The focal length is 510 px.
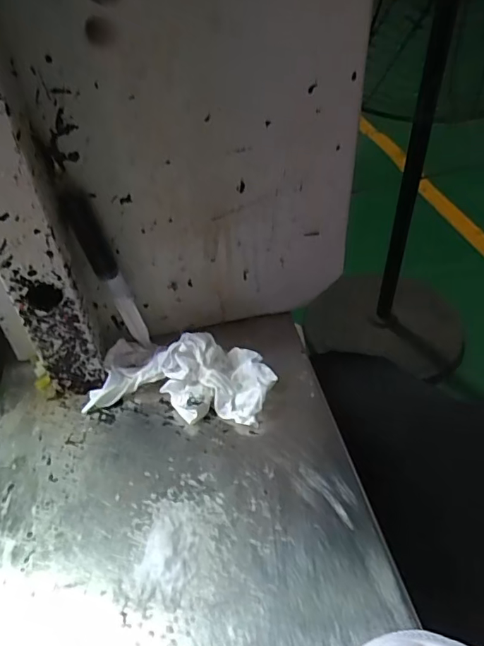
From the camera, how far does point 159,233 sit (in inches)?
13.48

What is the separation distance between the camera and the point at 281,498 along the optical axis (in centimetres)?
31.4

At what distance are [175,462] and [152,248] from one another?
0.145 m

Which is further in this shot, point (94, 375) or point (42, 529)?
point (94, 375)

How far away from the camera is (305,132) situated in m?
0.319

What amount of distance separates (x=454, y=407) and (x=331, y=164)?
0.222 meters

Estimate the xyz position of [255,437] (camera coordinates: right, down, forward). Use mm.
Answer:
(9, 77, 344)

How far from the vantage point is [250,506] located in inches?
12.25

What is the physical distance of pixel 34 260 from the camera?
0.291m

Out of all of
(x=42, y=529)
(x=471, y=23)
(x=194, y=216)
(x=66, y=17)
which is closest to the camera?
(x=66, y=17)

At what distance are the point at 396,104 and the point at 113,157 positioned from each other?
651mm

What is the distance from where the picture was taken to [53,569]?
28.8cm

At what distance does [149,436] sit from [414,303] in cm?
107.1

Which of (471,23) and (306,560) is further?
(471,23)

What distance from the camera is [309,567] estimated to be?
0.936ft

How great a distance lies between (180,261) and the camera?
36.4cm

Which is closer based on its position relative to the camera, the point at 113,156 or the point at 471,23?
the point at 113,156

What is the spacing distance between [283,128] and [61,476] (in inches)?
10.34

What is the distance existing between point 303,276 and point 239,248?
0.061 metres

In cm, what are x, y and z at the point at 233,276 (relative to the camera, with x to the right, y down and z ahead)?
(-0.6, -3.6, 38.6)

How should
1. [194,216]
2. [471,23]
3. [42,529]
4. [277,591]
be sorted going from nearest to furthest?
[277,591] → [42,529] → [194,216] → [471,23]

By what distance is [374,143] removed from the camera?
1743 millimetres

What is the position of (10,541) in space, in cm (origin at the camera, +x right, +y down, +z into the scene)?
(-13.8, 13.0, 29.9)
